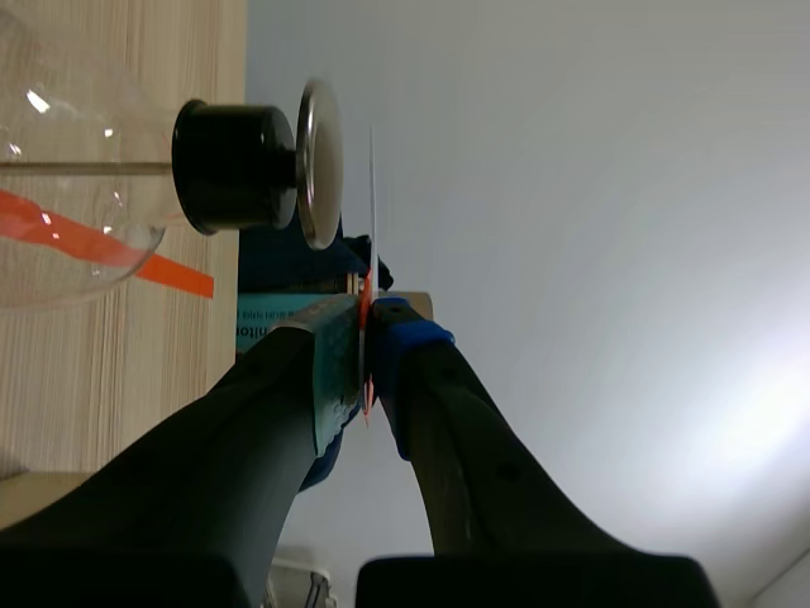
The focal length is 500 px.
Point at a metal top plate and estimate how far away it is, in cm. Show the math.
Pixel: (318, 164)
Edges: (320, 79), (320, 248)
Apparent span = 248 - 79 = 169 px
Physical span ≈ 4.9 cm
Depth = focal length × physical span / apparent span = 500 × 4.9 / 169 = 14.5 cm
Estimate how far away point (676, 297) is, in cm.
119.2
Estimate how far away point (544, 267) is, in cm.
114.7
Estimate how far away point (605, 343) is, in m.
1.284
